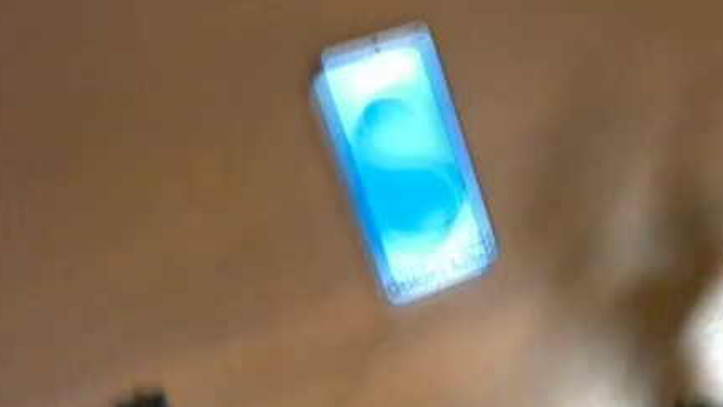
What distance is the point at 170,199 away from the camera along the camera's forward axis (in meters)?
0.345

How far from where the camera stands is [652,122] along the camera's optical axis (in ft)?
1.250

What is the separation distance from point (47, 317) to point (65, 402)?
5.1cm

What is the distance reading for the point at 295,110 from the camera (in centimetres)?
35.5

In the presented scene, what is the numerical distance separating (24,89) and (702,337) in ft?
1.591

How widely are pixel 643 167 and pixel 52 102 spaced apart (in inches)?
15.34

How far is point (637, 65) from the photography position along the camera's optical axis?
382mm

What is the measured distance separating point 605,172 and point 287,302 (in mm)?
240

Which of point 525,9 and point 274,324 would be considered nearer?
point 274,324

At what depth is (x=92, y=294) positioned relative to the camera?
338mm

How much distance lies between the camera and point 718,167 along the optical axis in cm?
38.6

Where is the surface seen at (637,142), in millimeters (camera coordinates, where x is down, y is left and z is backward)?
(-45, -203, -379)

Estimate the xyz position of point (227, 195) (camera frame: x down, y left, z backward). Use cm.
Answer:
(-0.4, 8.2, -34.9)

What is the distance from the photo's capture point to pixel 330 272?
353 millimetres

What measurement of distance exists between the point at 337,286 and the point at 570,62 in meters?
0.226

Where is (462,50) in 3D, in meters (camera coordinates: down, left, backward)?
(-0.103, -0.069, -0.368)

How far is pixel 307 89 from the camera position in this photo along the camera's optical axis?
356 millimetres

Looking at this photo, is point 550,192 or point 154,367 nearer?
point 154,367

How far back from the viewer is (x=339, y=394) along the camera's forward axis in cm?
35.0

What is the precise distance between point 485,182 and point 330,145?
10.7cm

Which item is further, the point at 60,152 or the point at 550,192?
the point at 550,192
